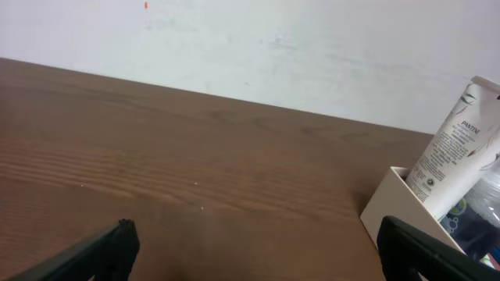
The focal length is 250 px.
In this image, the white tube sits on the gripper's right.
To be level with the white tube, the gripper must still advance 14 cm.
